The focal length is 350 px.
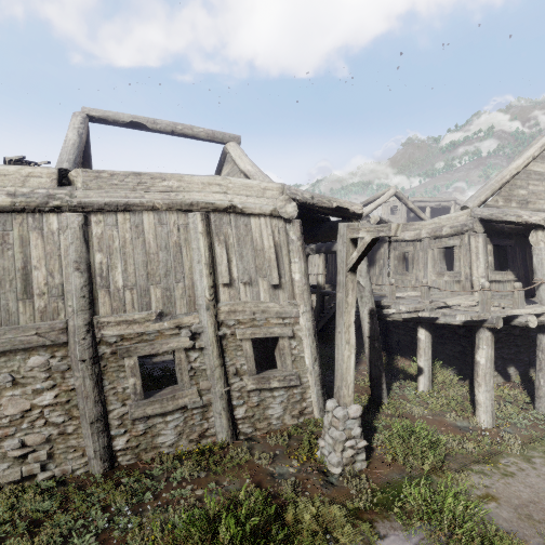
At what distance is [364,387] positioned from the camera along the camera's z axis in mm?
10850

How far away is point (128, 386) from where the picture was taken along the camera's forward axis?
7028 mm

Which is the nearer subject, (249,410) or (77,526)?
(77,526)

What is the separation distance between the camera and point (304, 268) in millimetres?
8625

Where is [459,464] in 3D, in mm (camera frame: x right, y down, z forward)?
(3806, 3915, 6798)

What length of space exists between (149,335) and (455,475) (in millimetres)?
6608

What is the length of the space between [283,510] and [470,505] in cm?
296

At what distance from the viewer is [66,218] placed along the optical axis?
676 centimetres

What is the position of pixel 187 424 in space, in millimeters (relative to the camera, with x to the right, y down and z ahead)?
(-1806, 3261, 7427)

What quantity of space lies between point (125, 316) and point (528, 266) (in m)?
13.4

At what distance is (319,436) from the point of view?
7928 millimetres

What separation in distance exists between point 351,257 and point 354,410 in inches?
117

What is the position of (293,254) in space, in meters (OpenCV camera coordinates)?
(0.54, -0.43, 8.59)

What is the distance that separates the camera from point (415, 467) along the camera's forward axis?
6707 millimetres

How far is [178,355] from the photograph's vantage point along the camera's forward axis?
24.4 feet

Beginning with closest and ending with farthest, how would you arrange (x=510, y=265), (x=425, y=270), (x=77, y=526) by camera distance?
(x=77, y=526) < (x=510, y=265) < (x=425, y=270)

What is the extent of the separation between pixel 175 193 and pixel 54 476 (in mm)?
5903

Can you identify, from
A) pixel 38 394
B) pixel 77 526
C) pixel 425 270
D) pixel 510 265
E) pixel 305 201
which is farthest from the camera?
pixel 425 270

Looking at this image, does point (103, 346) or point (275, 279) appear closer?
point (103, 346)

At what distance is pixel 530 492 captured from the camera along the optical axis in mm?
5684

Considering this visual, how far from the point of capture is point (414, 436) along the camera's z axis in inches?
284

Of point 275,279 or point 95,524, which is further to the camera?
point 275,279

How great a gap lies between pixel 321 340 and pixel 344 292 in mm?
10680
